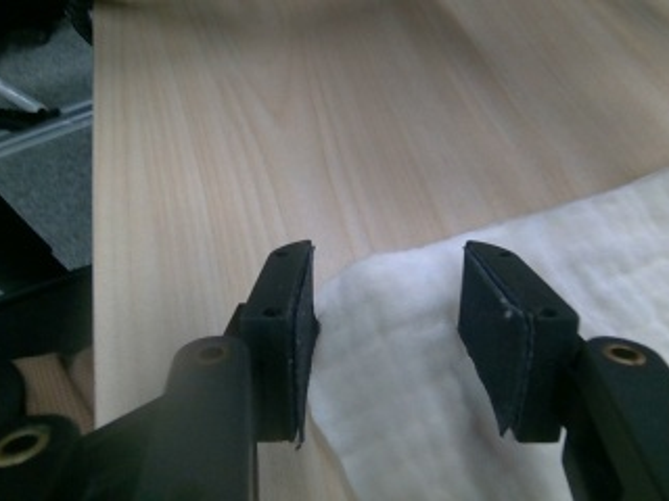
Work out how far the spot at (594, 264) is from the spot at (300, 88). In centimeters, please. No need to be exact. Looks like 11 cm.
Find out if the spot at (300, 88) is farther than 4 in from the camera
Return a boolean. True
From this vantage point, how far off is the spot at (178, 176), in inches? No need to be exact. Depth: 6 in.
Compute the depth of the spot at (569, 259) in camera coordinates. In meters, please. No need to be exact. Looks like 0.12 m.
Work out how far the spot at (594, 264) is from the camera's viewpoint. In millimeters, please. 120 mm.
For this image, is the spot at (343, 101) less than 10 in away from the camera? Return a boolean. True
